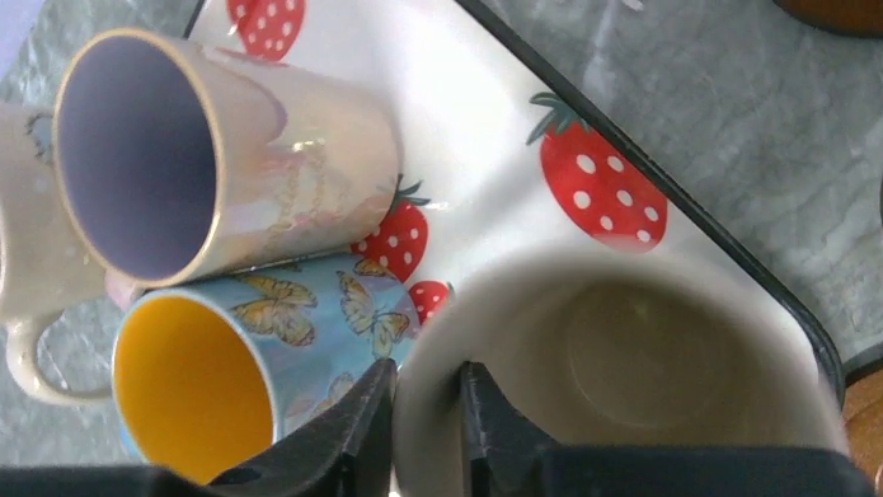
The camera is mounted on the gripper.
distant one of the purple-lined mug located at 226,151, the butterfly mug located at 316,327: butterfly mug
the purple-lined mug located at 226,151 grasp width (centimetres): 8
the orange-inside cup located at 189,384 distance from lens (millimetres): 235
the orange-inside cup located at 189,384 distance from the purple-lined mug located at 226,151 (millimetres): 112
